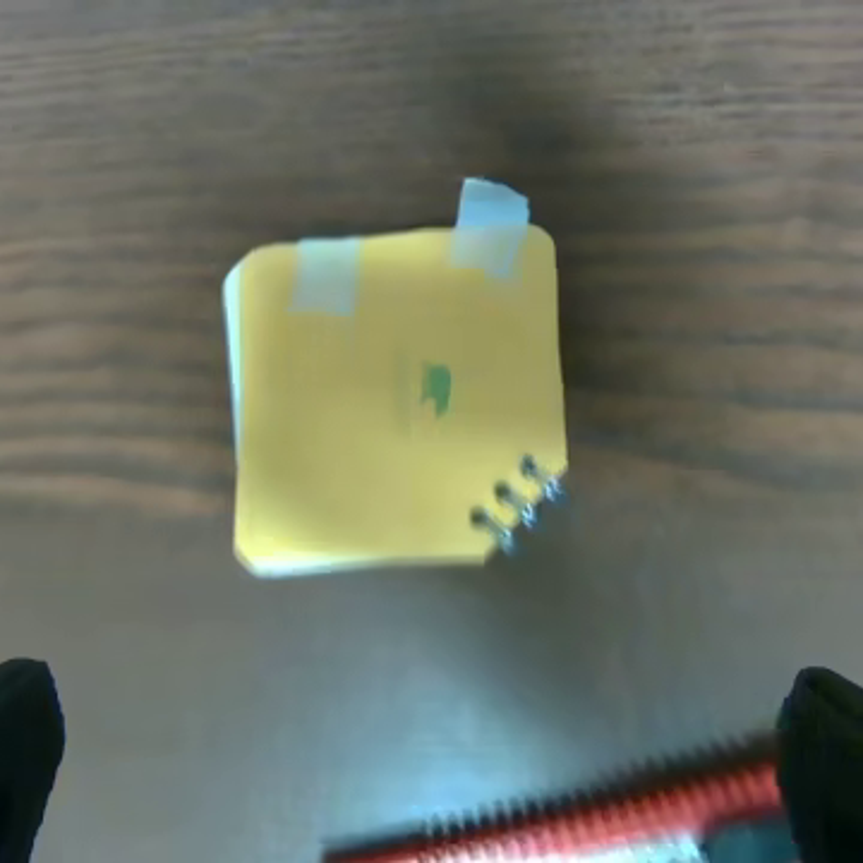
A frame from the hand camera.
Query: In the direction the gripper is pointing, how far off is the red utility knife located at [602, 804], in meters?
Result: 0.059 m
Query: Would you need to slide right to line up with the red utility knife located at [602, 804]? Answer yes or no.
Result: yes
